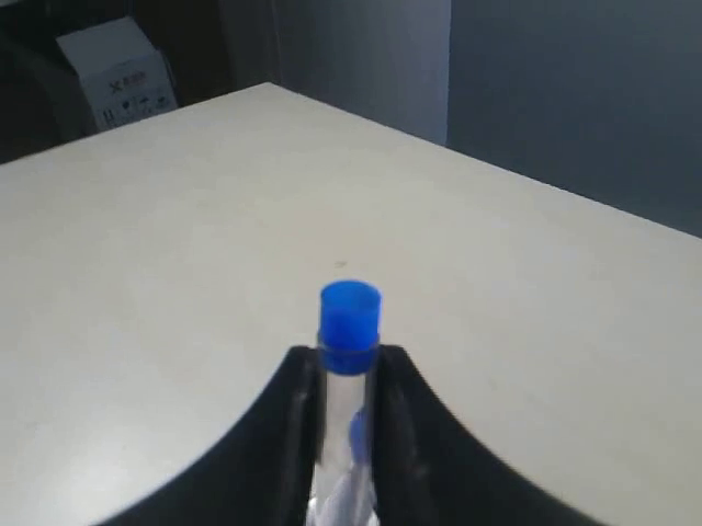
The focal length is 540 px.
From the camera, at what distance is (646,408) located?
28.5cm

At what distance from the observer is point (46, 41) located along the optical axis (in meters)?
1.586

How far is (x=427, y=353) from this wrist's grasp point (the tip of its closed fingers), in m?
0.217

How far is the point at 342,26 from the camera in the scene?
3.888 ft

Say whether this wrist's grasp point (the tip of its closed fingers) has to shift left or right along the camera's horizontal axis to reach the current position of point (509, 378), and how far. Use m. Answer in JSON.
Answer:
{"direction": "right", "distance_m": 0.091}

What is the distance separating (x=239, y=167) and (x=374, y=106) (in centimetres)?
70.2

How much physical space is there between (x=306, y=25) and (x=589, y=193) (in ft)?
2.601

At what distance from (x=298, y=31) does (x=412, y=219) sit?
3.369ft

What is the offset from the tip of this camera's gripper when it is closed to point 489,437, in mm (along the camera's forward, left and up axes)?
(157, -72, -68)

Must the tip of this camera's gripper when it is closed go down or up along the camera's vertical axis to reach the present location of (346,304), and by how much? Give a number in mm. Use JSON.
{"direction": "up", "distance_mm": 20}

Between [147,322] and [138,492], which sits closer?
[138,492]

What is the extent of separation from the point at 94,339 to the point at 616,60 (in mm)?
701

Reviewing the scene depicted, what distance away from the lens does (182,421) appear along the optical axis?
0.303 m

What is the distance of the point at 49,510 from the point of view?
10.44 inches

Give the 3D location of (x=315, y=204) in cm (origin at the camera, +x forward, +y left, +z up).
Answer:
(49.2, 3.1, 3.5)

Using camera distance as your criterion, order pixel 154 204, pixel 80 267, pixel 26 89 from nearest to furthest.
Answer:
pixel 80 267 < pixel 154 204 < pixel 26 89

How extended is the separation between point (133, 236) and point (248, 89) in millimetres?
385

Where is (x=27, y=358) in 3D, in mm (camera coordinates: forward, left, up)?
(355, 209, -76)

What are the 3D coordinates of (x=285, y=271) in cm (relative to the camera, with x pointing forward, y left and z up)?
(41.1, 4.9, -2.2)

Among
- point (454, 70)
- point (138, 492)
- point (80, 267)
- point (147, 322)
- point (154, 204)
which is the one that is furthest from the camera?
point (454, 70)

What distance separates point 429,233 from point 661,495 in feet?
0.784

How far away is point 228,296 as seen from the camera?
0.391m

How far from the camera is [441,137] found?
1.070 m

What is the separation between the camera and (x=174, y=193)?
1.747 ft

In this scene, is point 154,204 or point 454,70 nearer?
point 154,204

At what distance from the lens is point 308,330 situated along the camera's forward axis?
1.165 feet

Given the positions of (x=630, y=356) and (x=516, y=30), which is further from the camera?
(x=516, y=30)
